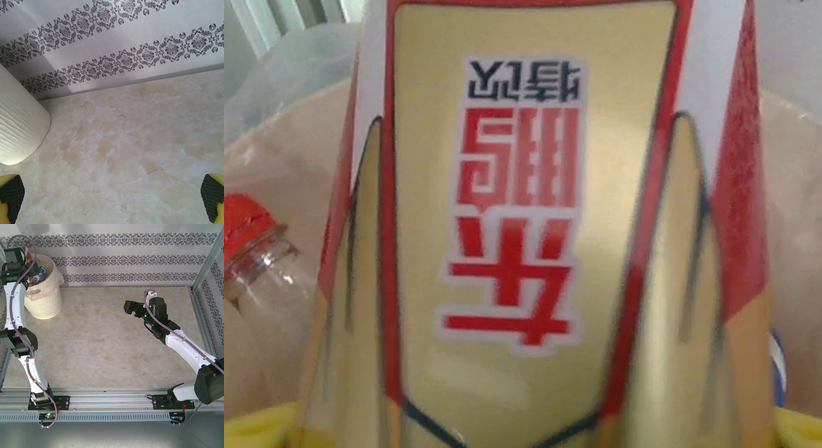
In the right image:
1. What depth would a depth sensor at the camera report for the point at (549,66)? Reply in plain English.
In this image, the depth of the point at (549,66) is roughly 7 cm.
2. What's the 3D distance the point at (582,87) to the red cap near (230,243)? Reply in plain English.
The Euclidean distance from the point at (582,87) to the red cap near (230,243) measures 14 cm.
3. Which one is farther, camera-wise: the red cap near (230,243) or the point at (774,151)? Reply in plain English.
Seen from the camera, of the red cap near (230,243) and the point at (774,151) the further one is the point at (774,151).
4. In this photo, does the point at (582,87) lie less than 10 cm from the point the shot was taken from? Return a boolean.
true
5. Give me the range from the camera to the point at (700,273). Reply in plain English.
The point at (700,273) is at a depth of 7 cm.
